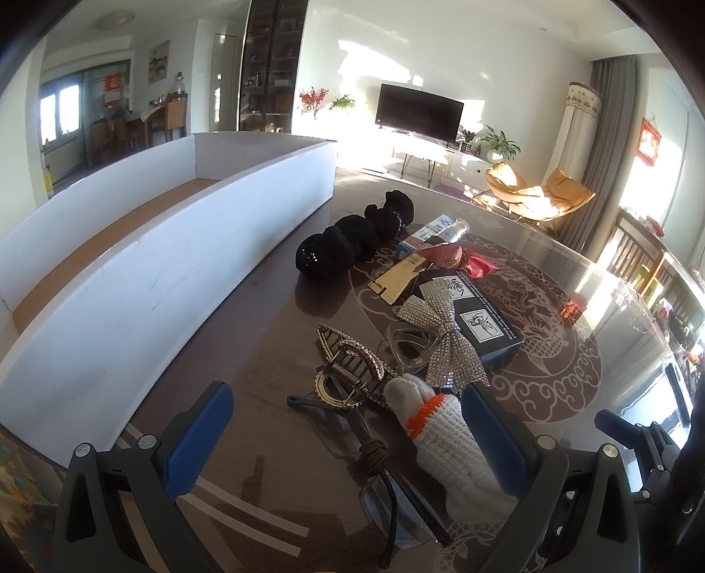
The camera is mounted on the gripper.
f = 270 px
Between the surface at (397,93) and the surface at (245,303), the one closer to the camera is the surface at (245,303).
Relative to the camera, the surface at (140,221) sits at a depth of 30.7 cm.
The surface at (539,312) is at a depth of 27.8 cm.
Along the camera's viewing axis, the surface at (223,391) is 9.6 cm out.
A string stretched from the surface at (140,221) to the surface at (184,486) would measure 40.7 cm.
The straight-line distance between the surface at (397,93) and the surface at (245,303) is 302.8 cm.
